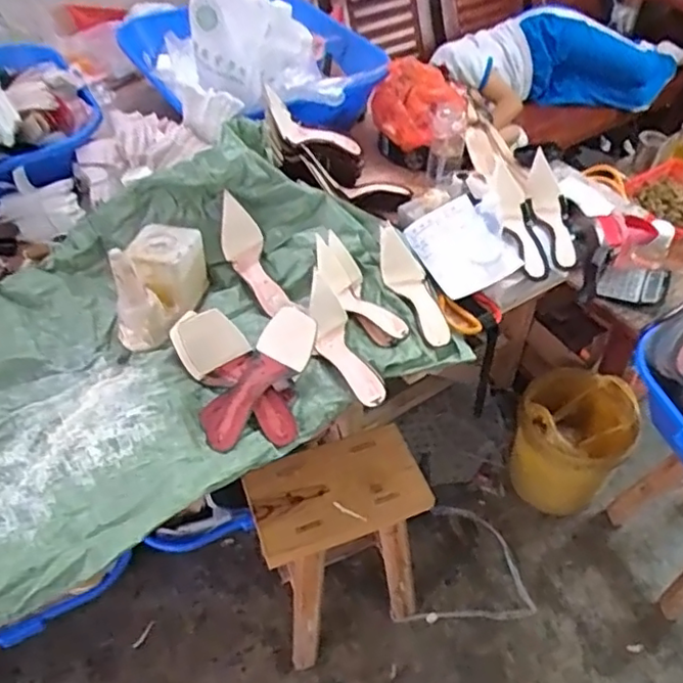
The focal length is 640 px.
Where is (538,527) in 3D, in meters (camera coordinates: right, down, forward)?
(0.498, 0.470, 1.613)

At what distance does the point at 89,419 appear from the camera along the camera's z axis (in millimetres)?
961

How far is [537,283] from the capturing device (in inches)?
45.10

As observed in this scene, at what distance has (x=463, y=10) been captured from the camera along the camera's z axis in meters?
2.53

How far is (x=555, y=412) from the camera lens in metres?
1.65

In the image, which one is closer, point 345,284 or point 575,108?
point 345,284

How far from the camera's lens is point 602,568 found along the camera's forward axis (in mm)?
1556

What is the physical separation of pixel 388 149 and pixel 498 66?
108.9cm

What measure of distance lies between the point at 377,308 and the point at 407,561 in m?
0.52

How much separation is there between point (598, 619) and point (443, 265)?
3.036 feet

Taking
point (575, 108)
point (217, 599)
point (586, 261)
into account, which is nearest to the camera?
point (586, 261)

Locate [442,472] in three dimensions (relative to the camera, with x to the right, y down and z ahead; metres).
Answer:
(0.278, 0.362, 1.756)

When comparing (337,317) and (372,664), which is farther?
(372,664)

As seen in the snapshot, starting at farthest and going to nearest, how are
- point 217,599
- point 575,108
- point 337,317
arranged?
point 575,108 → point 217,599 → point 337,317

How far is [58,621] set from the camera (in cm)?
144.3

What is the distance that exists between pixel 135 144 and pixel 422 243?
0.57m

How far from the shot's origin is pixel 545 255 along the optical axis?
1189 millimetres

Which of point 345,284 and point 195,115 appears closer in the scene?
point 345,284

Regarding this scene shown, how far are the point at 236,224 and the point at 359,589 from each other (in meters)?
0.91

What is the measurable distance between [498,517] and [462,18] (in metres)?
1.97

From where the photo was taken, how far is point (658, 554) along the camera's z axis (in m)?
1.60

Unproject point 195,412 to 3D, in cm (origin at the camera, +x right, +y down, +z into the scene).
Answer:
(-22.0, 10.7, 96.4)

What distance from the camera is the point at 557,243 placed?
120.0 cm
